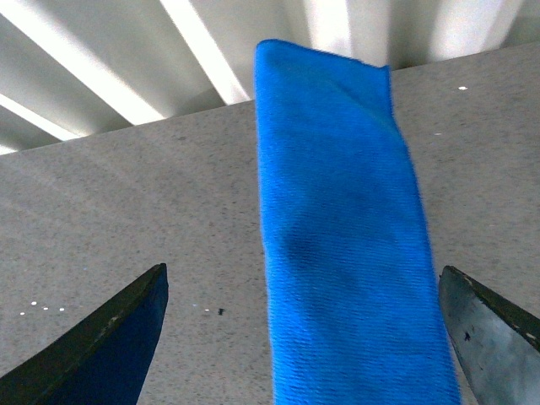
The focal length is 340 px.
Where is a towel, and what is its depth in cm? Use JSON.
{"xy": [357, 326], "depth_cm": 20.1}
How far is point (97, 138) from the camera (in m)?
0.531
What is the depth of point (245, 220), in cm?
40.2
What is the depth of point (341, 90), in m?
0.274
